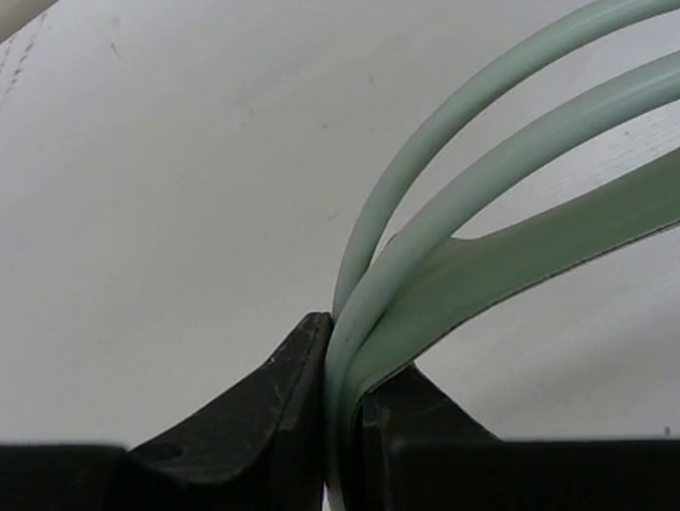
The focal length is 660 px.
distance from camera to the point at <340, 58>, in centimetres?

46.1 centimetres

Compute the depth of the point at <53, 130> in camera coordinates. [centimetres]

54.5 centimetres

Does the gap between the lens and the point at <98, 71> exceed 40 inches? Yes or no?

no

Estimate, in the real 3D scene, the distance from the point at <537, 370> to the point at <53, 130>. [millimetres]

417 millimetres

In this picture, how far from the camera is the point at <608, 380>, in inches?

15.5 inches

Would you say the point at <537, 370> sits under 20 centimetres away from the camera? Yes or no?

no

